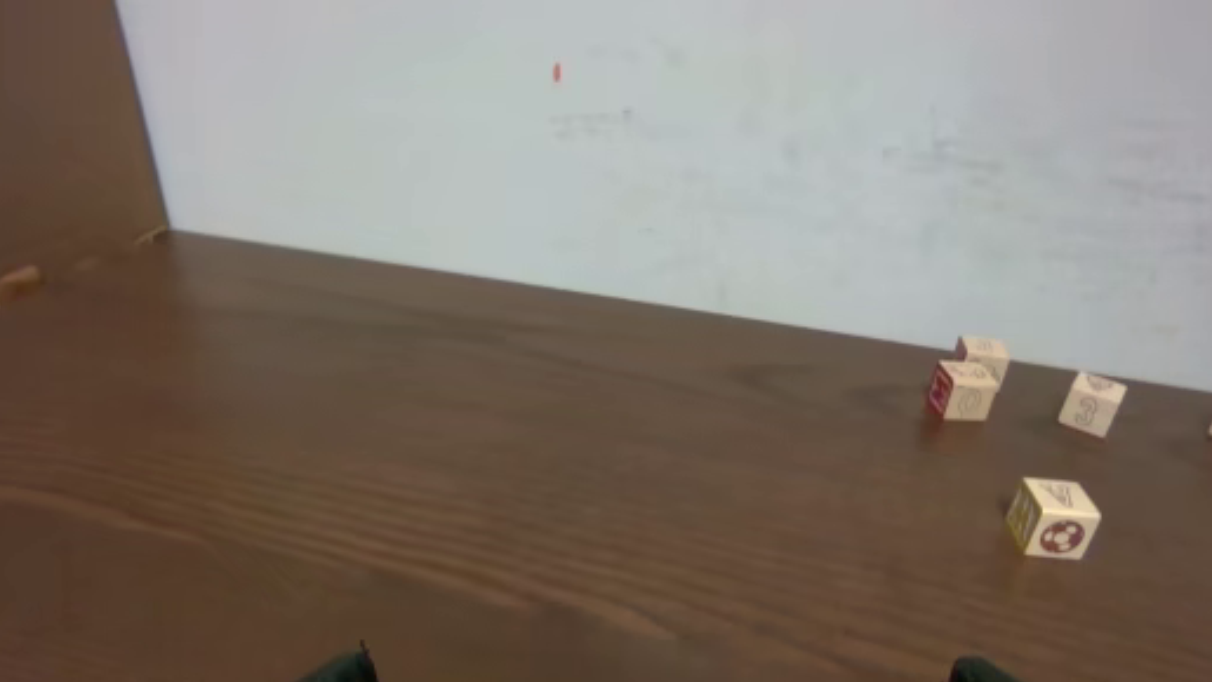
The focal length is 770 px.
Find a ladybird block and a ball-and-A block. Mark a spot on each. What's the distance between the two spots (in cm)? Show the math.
Ladybird block: pixel (1050, 516), depth: about 37.5 cm
Ball-and-A block: pixel (963, 386), depth: about 48.4 cm
Gap in the image plane: about 6.9 cm
Depth gap = 48.4 - 37.5 = 10.9 cm
Distance = sqrt(gap in the image plane^2 + depth gap^2) = sqrt(6.9^2 + 10.9^2) = 12.9 cm
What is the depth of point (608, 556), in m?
0.364
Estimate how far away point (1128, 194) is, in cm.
51.3
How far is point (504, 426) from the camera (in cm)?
45.1
